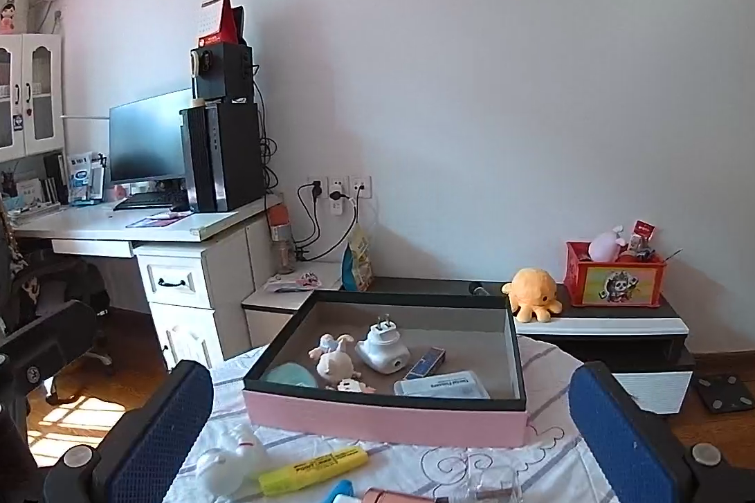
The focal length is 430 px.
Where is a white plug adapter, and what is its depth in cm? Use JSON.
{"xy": [384, 344], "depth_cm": 48.9}
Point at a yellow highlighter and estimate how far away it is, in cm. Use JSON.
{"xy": [315, 470], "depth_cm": 33.7}
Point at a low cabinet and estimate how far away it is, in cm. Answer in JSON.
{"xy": [604, 325], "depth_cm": 117.9}
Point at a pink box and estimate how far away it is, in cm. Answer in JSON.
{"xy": [383, 418], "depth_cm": 38.1}
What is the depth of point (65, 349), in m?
0.106
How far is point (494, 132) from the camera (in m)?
1.431
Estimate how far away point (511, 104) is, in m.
1.391
